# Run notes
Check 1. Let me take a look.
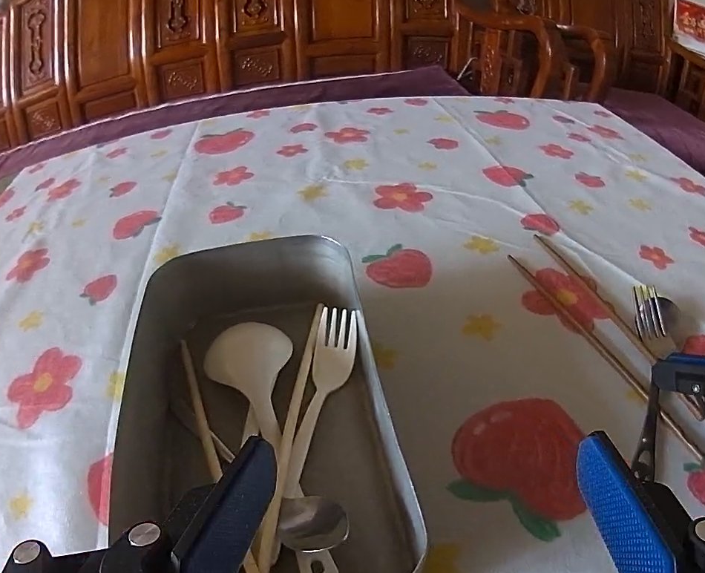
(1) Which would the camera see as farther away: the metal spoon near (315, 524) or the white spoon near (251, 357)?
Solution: The white spoon
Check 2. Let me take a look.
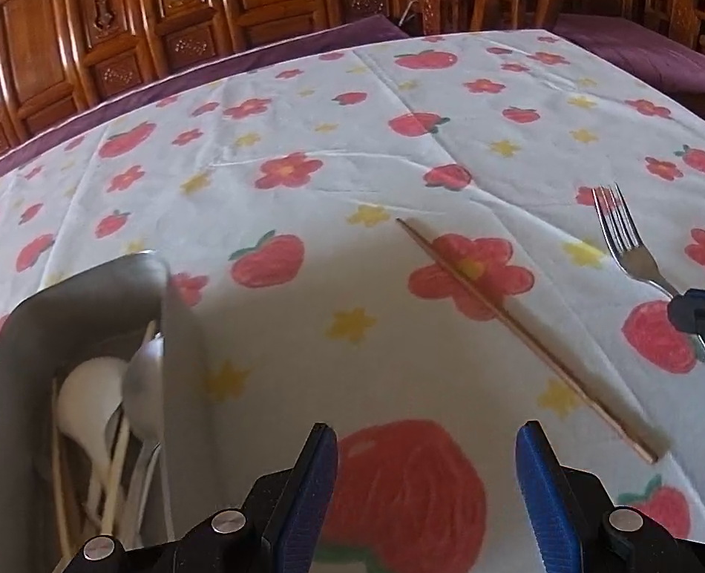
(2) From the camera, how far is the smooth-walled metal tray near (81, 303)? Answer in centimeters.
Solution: 23.5 cm
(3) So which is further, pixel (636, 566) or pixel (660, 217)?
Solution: Pixel (660, 217)
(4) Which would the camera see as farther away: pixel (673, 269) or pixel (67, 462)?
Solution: Pixel (673, 269)
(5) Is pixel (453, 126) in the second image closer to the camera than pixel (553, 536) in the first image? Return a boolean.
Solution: False
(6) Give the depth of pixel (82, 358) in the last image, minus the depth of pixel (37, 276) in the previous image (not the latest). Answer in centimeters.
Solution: -11.4 cm
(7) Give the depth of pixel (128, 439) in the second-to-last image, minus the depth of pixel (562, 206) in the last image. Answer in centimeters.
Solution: -10.7 cm
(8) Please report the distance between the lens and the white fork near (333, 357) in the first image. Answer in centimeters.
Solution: 26.0 cm
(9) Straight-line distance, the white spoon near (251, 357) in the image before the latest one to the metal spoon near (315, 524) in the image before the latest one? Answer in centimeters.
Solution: 10.8 cm
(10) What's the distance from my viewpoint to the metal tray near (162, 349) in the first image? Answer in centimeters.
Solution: 25.6 cm
